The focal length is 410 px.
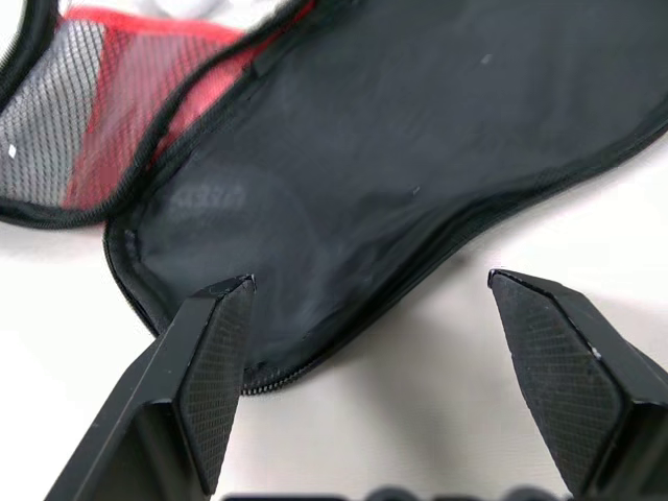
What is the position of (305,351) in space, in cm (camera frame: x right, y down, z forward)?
(-0.7, 3.0, 12.4)

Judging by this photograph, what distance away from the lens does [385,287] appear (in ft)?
0.414

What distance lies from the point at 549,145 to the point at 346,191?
71 millimetres

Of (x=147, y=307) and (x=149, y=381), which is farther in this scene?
(x=147, y=307)

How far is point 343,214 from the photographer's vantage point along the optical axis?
0.469ft

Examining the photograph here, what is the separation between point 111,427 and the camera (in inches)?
2.20

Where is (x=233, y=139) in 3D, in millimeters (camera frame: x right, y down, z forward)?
(-41, -48, 176)

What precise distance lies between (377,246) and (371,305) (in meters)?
0.019

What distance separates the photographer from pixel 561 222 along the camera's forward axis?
126 mm

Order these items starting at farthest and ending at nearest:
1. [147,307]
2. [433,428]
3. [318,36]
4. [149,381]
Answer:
[318,36], [147,307], [433,428], [149,381]

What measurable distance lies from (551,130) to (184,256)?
0.140 meters

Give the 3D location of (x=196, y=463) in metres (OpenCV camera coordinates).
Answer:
(-0.021, 0.034, 0.065)

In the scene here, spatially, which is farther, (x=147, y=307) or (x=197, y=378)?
(x=147, y=307)

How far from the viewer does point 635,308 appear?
111 millimetres

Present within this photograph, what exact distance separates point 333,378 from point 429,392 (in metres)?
0.028

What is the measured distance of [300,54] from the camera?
189mm

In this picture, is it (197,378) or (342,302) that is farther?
(342,302)

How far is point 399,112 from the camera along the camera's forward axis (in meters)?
0.159

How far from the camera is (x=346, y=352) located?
12.4cm

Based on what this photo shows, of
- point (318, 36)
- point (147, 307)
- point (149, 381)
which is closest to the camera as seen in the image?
point (149, 381)

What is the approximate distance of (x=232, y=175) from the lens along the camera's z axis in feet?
0.542

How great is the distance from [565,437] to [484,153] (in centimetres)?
9.6
